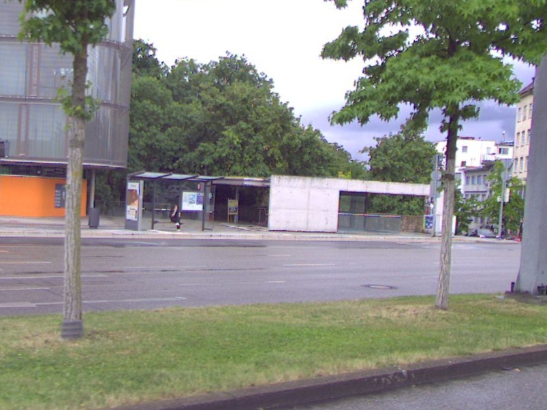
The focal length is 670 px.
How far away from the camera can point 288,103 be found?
153 ft

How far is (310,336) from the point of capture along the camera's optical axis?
7.61m

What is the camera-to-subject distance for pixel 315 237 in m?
33.4

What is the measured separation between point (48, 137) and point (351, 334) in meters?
31.3

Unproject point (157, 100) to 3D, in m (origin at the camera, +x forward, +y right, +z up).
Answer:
(53.41, -9.30, 8.10)

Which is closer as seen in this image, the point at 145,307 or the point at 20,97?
the point at 145,307

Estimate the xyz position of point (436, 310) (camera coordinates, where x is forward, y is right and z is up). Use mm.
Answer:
(10112, 2233, -1436)

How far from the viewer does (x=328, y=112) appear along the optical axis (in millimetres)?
10512

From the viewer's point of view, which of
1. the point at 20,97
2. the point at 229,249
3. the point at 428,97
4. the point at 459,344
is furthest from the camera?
the point at 20,97

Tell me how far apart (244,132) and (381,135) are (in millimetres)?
14613

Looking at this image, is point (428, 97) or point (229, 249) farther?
point (229, 249)

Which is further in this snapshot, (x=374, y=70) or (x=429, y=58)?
(x=374, y=70)

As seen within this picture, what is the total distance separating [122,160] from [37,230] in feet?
42.3

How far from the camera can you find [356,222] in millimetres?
42823

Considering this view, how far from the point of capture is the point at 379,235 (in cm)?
3756

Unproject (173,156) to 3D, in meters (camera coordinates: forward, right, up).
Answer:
(51.15, -7.71, 3.59)

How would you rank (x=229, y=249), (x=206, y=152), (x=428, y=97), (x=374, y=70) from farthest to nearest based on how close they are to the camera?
(x=206, y=152) > (x=229, y=249) > (x=374, y=70) > (x=428, y=97)

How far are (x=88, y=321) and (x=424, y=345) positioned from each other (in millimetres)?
3609

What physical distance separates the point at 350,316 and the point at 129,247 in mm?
14568

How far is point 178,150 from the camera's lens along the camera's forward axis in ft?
163

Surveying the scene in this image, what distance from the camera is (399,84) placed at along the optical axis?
10.5 meters

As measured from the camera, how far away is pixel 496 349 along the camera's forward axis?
24.4ft

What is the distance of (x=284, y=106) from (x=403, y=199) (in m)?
14.9
